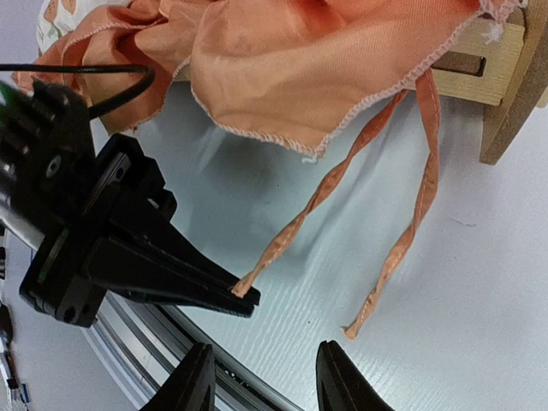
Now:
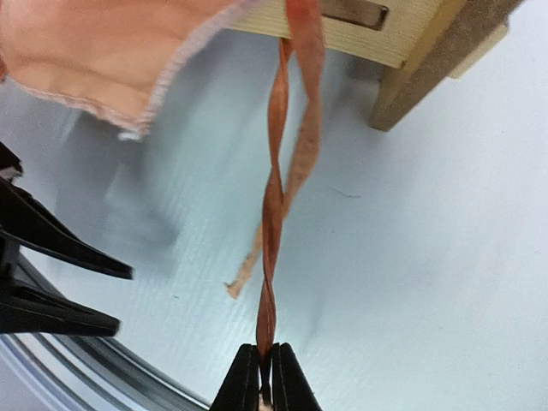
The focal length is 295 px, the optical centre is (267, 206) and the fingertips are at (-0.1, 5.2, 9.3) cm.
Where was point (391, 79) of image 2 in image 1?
[493, 115]
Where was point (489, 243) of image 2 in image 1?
out of view
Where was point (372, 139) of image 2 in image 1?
[481, 172]
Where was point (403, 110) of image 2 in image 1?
[505, 141]
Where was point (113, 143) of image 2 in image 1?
[246, 169]
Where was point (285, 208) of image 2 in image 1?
[410, 240]
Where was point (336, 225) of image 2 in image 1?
[456, 252]
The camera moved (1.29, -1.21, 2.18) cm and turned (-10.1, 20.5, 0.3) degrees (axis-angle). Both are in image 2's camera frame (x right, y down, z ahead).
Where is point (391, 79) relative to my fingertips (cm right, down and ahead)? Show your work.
Same point in image 1: (493, 115)
Lens distortion: too large to triangulate
Depth by eye ≈ 10.6 cm
Right of the camera ≈ 5.1 cm
Down from the camera ≈ -5.2 cm
From the fingertips = (right, down, depth) - fingertips = (5.1, -5.2, 10.6) - (-0.1, 5.2, 9.3) = (5.2, -10.4, 1.3) cm
Between the fingers? no
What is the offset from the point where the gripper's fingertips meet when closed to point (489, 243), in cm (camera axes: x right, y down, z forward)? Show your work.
Same point in image 1: out of view, so can't triangulate
Depth by eye ≈ 13.0 cm
Right of the camera ≈ 12.2 cm
Down from the camera ≈ 2.1 cm
From the fingertips = (right, down, depth) - fingertips = (12.2, 2.1, 13.0) - (-0.1, 5.2, 9.3) = (12.3, -3.1, 3.7) cm
Between the fingers? no
